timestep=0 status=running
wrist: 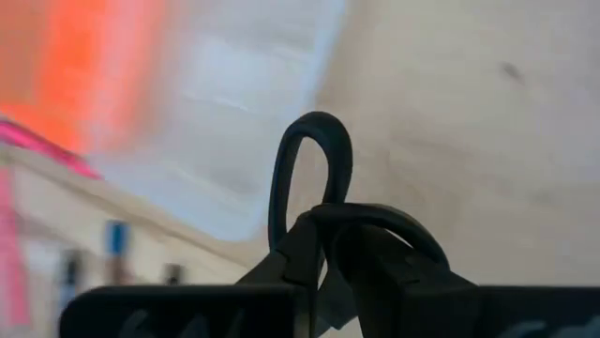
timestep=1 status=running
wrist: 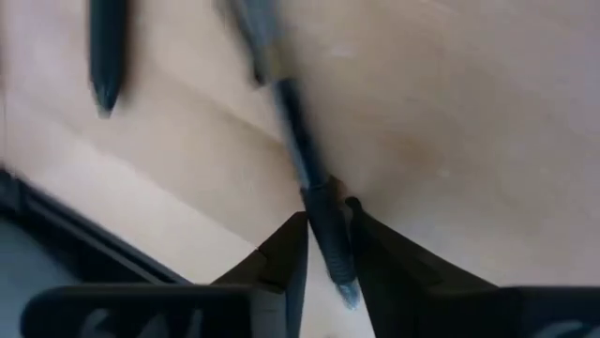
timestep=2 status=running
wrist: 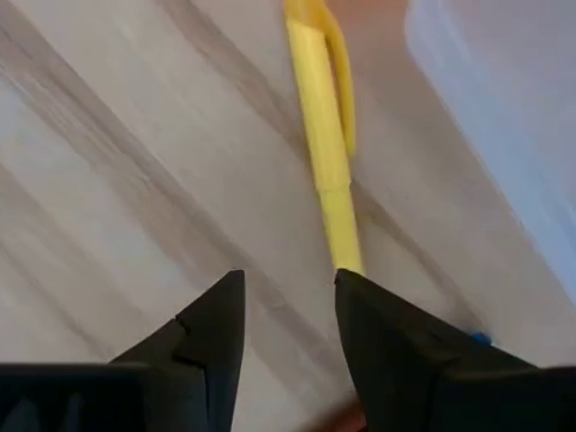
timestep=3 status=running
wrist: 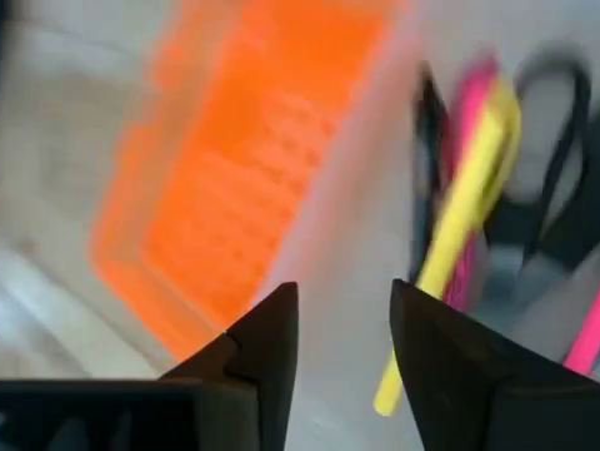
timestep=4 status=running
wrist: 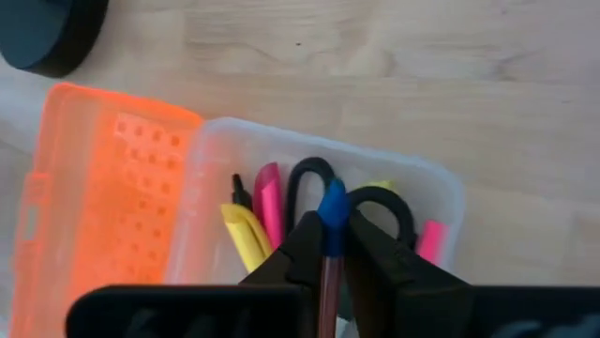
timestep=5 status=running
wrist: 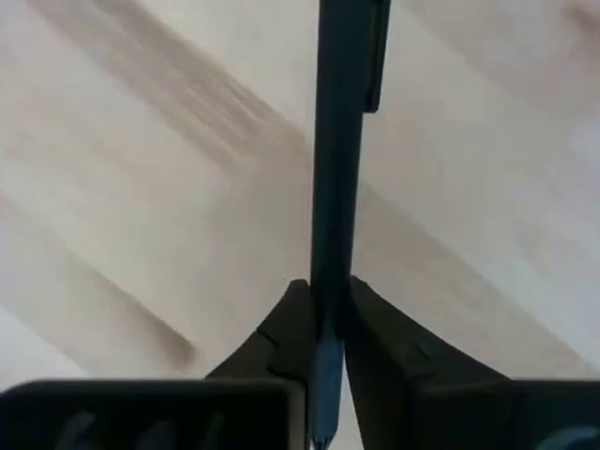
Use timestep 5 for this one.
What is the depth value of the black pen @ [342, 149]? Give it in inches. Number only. 3.1
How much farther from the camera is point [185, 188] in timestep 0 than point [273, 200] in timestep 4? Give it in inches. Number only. 2.1
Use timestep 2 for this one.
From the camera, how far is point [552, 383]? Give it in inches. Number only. 1.6
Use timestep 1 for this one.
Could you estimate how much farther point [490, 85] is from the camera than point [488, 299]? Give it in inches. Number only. 1.6
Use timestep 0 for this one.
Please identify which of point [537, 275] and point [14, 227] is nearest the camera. point [537, 275]
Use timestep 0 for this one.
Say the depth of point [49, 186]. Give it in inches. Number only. 10.8
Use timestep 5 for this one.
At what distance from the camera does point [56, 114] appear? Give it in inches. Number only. 5.6
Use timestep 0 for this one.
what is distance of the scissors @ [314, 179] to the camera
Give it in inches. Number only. 7.3
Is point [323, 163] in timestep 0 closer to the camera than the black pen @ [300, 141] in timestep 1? No
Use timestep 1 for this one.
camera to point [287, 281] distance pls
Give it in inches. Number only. 2.3
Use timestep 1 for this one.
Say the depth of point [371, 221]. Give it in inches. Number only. 3.7
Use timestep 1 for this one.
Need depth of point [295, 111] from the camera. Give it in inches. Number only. 3.6
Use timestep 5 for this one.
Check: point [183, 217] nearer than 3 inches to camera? No
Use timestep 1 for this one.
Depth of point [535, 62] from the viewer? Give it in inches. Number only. 3.1
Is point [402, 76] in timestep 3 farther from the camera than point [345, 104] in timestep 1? Yes
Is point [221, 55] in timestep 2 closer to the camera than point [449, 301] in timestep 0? No
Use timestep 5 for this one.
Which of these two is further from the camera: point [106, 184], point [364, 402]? point [106, 184]
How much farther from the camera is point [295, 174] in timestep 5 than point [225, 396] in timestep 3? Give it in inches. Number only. 3.7
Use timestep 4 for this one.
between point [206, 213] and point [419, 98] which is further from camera point [206, 213]
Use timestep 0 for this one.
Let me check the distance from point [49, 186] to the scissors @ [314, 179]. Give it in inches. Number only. 10.0
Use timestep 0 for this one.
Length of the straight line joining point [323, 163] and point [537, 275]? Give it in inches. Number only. 4.9
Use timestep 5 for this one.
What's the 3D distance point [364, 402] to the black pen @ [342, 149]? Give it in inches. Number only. 2.0
